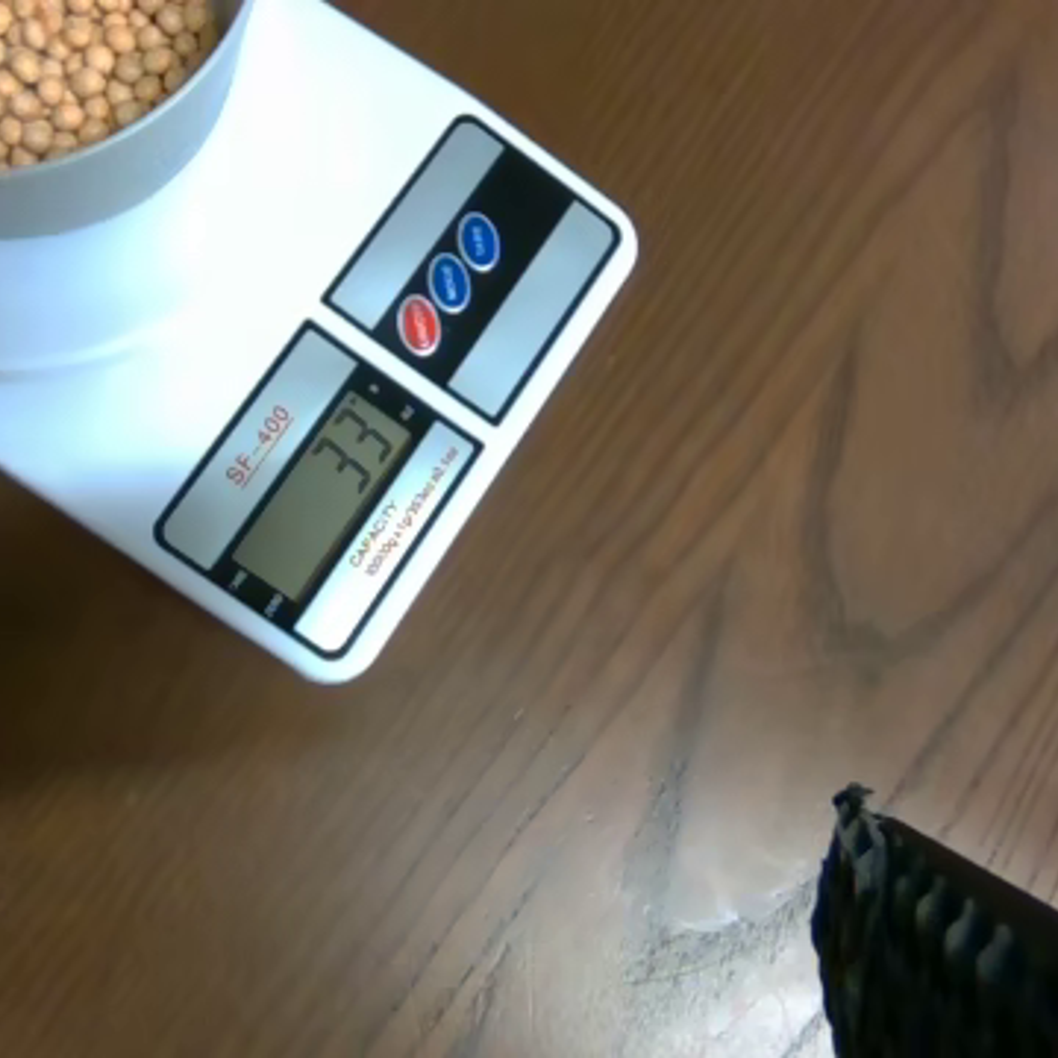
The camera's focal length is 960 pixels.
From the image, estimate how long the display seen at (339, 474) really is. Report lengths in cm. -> roughly 5.2 centimetres
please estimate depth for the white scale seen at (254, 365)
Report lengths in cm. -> roughly 23.8 centimetres
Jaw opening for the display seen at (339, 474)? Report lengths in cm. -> roughly 2.0 centimetres
